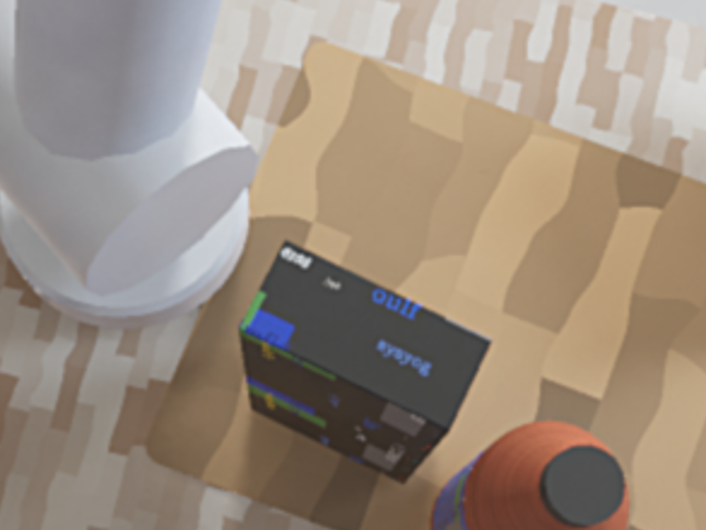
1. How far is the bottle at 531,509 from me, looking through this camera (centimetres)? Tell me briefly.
46.7 centimeters from the camera.
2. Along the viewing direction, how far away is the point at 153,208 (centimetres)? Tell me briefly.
Depth: 52.6 centimeters.
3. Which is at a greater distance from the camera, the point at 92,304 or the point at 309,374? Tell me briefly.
It would be the point at 92,304.
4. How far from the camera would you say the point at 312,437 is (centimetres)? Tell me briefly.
The point at 312,437 sits about 63.6 centimeters away.
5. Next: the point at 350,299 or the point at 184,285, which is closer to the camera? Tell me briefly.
the point at 350,299
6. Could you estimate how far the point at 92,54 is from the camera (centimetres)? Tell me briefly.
Maybe 45.5 centimeters.
